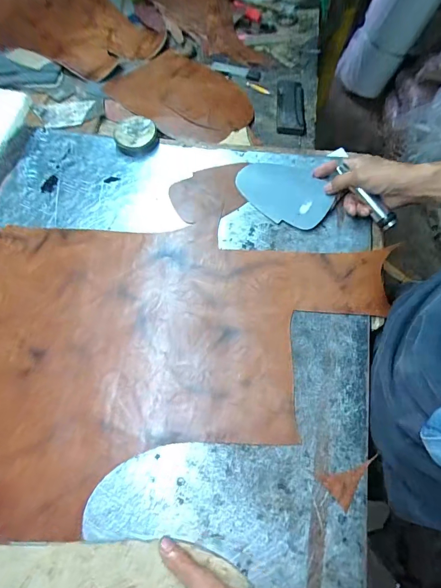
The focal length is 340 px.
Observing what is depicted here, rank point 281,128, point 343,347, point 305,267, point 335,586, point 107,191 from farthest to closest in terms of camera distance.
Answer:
1. point 281,128
2. point 107,191
3. point 305,267
4. point 343,347
5. point 335,586

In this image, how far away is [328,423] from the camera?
1.379 ft

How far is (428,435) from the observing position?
0.257m

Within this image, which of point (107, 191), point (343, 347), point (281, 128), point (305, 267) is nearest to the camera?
point (343, 347)

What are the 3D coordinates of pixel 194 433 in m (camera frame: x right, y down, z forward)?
(-0.032, 0.172, 0.417)

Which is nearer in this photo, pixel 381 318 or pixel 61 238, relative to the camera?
pixel 381 318

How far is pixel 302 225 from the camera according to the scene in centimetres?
53.3

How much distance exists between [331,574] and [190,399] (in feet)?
0.774

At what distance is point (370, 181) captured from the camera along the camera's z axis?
0.473 meters

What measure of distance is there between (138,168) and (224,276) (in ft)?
0.888

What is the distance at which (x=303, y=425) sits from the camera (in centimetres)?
42.1

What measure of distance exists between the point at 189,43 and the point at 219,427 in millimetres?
849

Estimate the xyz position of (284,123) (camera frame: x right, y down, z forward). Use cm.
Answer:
(12.2, -32.6, 64.6)

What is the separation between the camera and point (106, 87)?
27.98 inches

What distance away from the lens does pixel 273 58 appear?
789 mm

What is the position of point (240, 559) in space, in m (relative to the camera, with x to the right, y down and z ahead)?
(0.021, 0.289, 0.368)

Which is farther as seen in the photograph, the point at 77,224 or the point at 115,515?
the point at 77,224

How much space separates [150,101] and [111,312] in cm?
45.6

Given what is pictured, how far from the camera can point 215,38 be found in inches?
31.93

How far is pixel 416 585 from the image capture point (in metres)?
1.075

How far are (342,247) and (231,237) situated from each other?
0.560 feet

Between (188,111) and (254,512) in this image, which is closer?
(254,512)

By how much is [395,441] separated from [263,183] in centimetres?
41.5
